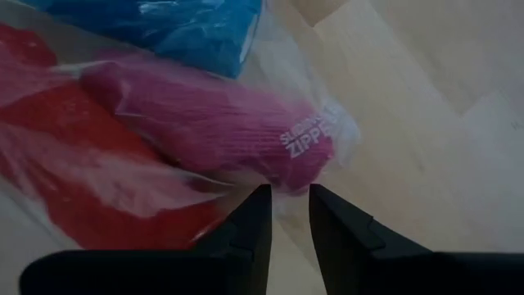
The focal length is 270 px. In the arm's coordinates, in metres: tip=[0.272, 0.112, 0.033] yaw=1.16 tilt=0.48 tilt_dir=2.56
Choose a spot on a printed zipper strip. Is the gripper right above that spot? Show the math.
Printed zipper strip: at (307, 130)
Where the gripper would land: (277, 190)
Offset right in the image ≈ 0.006 m
Offset up in the image ≈ 0.026 m
Image right, in the arm's axes = (cos(yaw), sin(yaw)) = (cos(1.16), sin(1.16)) = (0.399, 0.917)
Image up, in the arm's axes = (-sin(yaw), cos(yaw)) = (-0.917, 0.399)
Move = offset right * image right + offset up * image up = 0.006 * (0.399, 0.917) + 0.026 * (-0.917, 0.399) = (-0.021, 0.016) m
New position = tip + move = (0.272, 0.112) + (-0.021, 0.016) = (0.251, 0.128) m
Distance to move = sqrt((-0.021)^2 + 0.016^2) = 0.026 m
Lined up (within 0.02 m)? 0.026 >= 0.02, so no
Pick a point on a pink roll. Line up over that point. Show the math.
Pink roll: at (214, 123)
Where the gripper would land: (277, 190)
Offset right in the image ≈ -0.032 m
Offset up in the image ≈ 0.029 m
Image right, in the arm's axes = (cos(yaw), sin(yaw)) = (cos(1.16), sin(1.16)) = (0.399, 0.917)
Image up, in the arm's axes = (-sin(yaw), cos(yaw)) = (-0.917, 0.399)
Move = offset right * image right + offset up * image up = -0.032 * (0.399, 0.917) + 0.029 * (-0.917, 0.399) = (-0.039, -0.018) m
New position = tip + move = (0.272, 0.112) + (-0.039, -0.018) = (0.233, 0.094) m
Distance to move = sqrt((-0.039)^2 + (-0.018)^2) = 0.043 m
Lined up before the move (within 0.02 m)? 0.043 >= 0.02, so no
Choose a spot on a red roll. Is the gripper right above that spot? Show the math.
Red roll: at (74, 188)
Where the gripper would land: (277, 190)
Offset right in the image ≈ -0.089 m
Offset up in the image ≈ 0.002 m
Image right, in the arm's axes = (cos(yaw), sin(yaw)) = (cos(1.16), sin(1.16)) = (0.399, 0.917)
Image up, in the arm's axes = (-sin(yaw), cos(yaw)) = (-0.917, 0.399)
Move = offset right * image right + offset up * image up = -0.089 * (0.399, 0.917) + 0.002 * (-0.917, 0.399) = (-0.037, -0.081) m
New position = tip + move = (0.272, 0.112) + (-0.037, -0.081) = (0.235, 0.031) m
Distance to move = sqrt((-0.037)^2 + (-0.081)^2) = 0.089 m
Lined up (within 0.02 m)? 0.089 >= 0.02, so no
